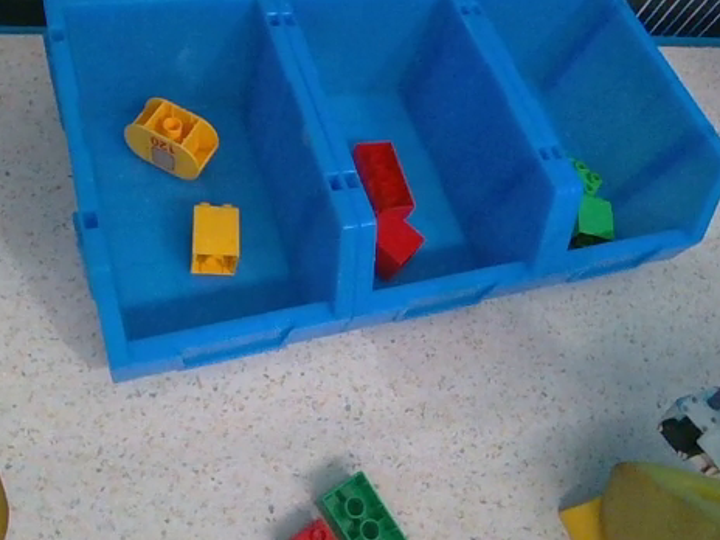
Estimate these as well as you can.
Prompt: Sweeping the green brick at (351, 506) farther from the yellow brick at (582, 520): fingers go on which side of the green brick at (351, 506), left or right, in the camera view?
Response: right

Prompt: Would the left-right distance between the green brick at (351, 506) and the yellow brick at (582, 520) start shrinking if the green brick at (351, 506) rolled toward the right of the picture?
Response: yes

Prompt: Of two statements, 'the blue tray at (497, 79) is left of the centre' and 'the blue tray at (497, 79) is right of the centre', which is false, the first or the second?
Response: the first

